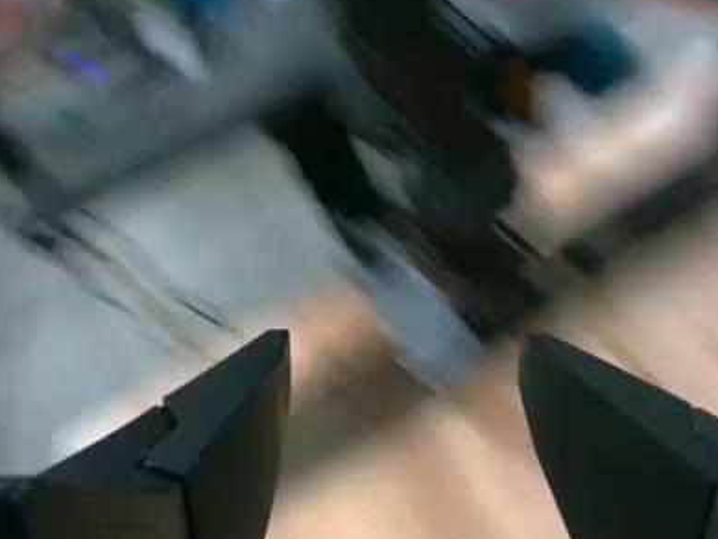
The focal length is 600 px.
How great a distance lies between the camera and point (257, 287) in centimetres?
180.0

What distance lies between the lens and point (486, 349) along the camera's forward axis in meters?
0.463

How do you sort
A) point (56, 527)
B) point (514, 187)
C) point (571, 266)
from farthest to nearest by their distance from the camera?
1. point (571, 266)
2. point (514, 187)
3. point (56, 527)

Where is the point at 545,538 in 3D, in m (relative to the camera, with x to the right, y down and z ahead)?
(0.113, 0.162, 0.366)

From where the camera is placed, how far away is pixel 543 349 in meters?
0.096

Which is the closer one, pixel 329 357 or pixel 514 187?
pixel 514 187

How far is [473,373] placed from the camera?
0.464 metres

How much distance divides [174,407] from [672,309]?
0.442 meters

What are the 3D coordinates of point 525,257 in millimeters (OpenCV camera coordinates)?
(128, -9, 463)

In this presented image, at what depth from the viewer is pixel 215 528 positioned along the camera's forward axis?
67 millimetres

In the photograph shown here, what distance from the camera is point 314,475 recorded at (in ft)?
1.519

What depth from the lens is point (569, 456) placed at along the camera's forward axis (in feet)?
0.287

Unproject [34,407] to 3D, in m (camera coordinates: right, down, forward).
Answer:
(-1.157, 0.489, 2.117)

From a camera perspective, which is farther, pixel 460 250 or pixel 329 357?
pixel 329 357

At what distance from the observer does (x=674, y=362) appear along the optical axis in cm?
40.9

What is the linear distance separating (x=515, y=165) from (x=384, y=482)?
0.242 m

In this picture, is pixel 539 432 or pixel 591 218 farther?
pixel 591 218

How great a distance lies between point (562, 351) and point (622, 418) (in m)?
0.022

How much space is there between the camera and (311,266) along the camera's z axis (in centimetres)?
176.5

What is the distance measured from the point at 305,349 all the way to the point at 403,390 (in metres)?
0.125

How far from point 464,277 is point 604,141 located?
25.1cm

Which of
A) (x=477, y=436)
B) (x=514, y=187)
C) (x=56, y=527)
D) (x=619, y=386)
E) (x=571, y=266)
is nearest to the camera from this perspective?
(x=56, y=527)
